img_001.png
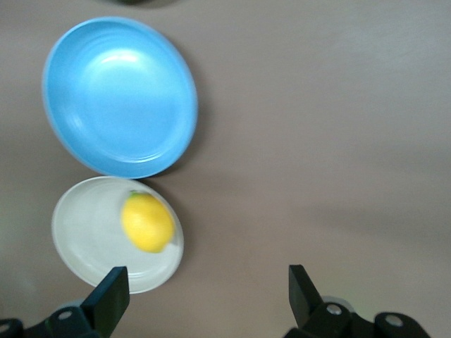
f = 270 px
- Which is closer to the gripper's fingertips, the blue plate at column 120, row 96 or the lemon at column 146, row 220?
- The lemon
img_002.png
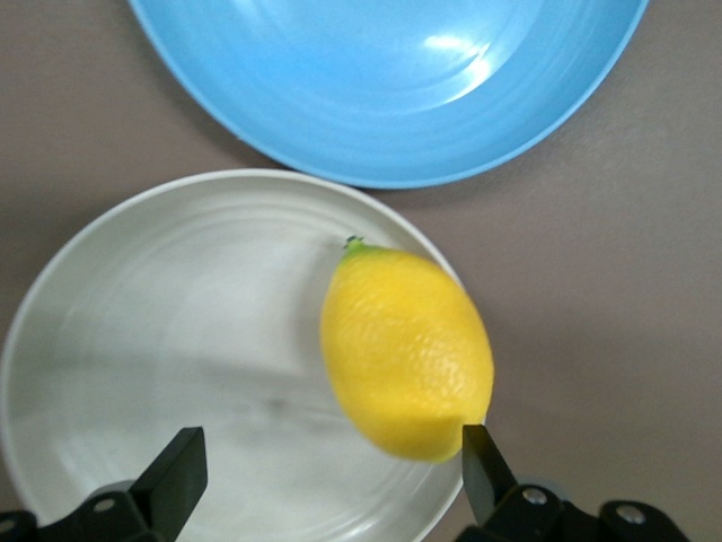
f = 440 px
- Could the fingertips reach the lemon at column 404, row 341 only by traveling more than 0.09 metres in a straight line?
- No
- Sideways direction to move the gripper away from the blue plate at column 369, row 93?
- Left
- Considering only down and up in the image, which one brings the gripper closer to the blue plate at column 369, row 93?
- Up
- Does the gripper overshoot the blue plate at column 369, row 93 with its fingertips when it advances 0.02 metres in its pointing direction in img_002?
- No
